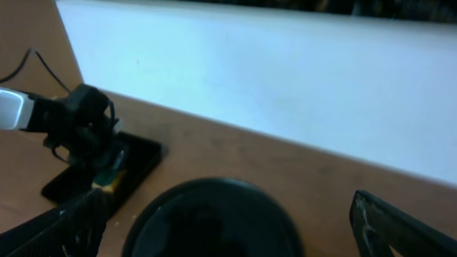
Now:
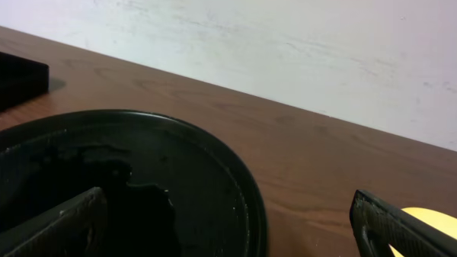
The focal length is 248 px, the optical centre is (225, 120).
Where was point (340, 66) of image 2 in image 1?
[372, 126]
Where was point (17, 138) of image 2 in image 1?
[159, 204]
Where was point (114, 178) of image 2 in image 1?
[214, 231]
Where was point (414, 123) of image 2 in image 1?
[445, 168]
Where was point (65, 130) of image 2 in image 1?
[181, 196]
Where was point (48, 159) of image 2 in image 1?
[177, 218]
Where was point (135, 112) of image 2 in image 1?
[219, 178]
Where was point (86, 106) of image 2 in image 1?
[186, 171]
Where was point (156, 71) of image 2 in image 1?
[225, 127]
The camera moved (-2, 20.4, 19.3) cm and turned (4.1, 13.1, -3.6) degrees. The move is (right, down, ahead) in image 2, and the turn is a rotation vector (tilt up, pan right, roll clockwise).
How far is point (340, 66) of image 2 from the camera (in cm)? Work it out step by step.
Same point in image 1: (372, 126)
Lens distortion: small
Without the rotation = (372, 126) rotated by (-4.1, -13.1, 3.6) degrees = (303, 149)
Shift in y = 149 - 66 = 83 px
Pixels from centre = 149 - 120 = 29 px
Depth = (focal length * move down - pixels from centre * move ahead) / shift = (248 * 20.4 - 29 * 19.3) / 83 = (5059.2 - 559.7) / 83 = 4499.5 / 83 = 54.2 cm
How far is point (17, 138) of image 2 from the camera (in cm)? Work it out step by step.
Same point in image 1: (159, 204)
Lens distortion: small
Without the rotation = (159, 204) rotated by (-4.1, -13.1, 3.6) degrees = (83, 227)
Shift in y = 227 - 138 = 89 px
Pixels from centre = 227 - 120 = 107 px
Depth = (focal length * move down - pixels from centre * move ahead) / shift = (248 * 20.4 - 107 * 19.3) / 89 = (5059.2 - 2065.1) / 89 = 2994.1 / 89 = 33.6 cm
